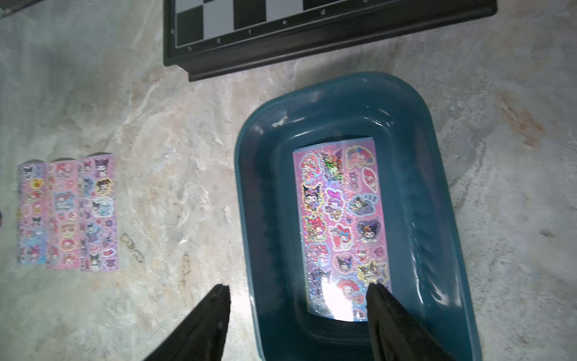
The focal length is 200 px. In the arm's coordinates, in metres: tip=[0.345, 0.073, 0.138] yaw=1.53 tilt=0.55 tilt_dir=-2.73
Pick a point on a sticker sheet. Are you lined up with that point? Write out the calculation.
Sticker sheet: pixel (343, 225)
Where the gripper would land: (325, 233)
Error right in the picture ≈ 0.019 m
Error up in the picture ≈ 0.009 m
Picture right, in the arm's axes = (cos(yaw), sin(yaw)) = (cos(1.53), sin(1.53)) = (0.041, 0.999)
Picture up, in the arm's axes = (-sin(yaw), cos(yaw)) = (-0.999, 0.041)
Move = error right × picture right + error up × picture up = 0.019 × (0.041, 0.999) + 0.009 × (-0.999, 0.041) = (-0.008, 0.019) m
New position = tip + move = (0.345, 0.073) + (-0.008, 0.019) = (0.337, 0.092) m
Length of the move = √((-0.008)² + 0.019²) = 0.021 m
Lined up (within 0.02 m)? 0.021 ≥ 0.02, so no
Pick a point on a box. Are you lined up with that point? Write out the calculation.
Box: pixel (437, 219)
Where the gripper would land: (325, 233)
Error right in the picture ≈ 0.091 m
Error up in the picture ≈ 0.023 m
Picture right, in the arm's axes = (cos(yaw), sin(yaw)) = (cos(1.53), sin(1.53)) = (0.041, 0.999)
Picture up, in the arm's axes = (-sin(yaw), cos(yaw)) = (-0.999, 0.041)
Move = error right × picture right + error up × picture up = 0.091 × (0.041, 0.999) + 0.023 × (-0.999, 0.041) = (-0.019, 0.092) m
New position = tip + move = (0.345, 0.073) + (-0.019, 0.092) = (0.326, 0.165) m
Length of the move = √((-0.019)² + 0.092²) = 0.094 m
Lined up (within 0.02 m)? 0.094 ≥ 0.02, so no
